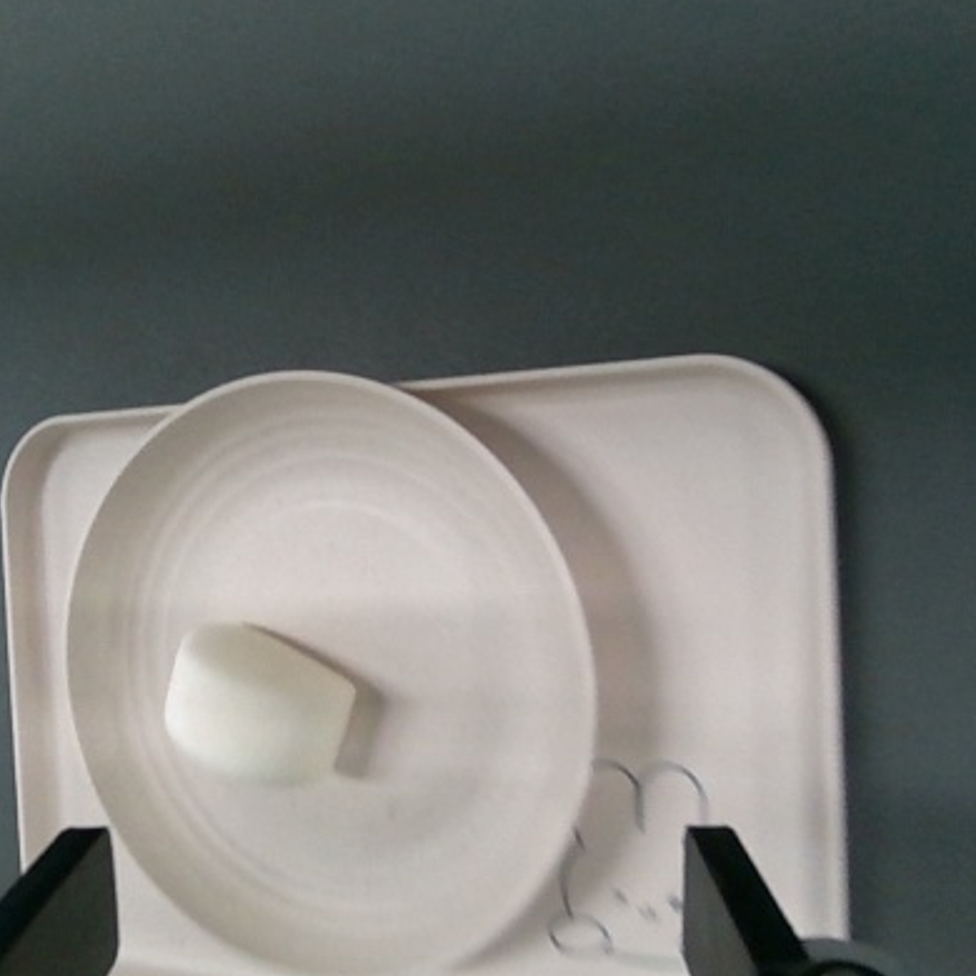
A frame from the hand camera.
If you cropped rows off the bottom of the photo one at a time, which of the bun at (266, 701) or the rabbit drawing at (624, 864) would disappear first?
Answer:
the rabbit drawing
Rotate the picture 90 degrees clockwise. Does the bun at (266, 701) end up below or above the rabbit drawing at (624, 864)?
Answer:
above
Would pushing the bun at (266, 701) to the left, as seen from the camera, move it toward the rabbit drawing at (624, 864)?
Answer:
no
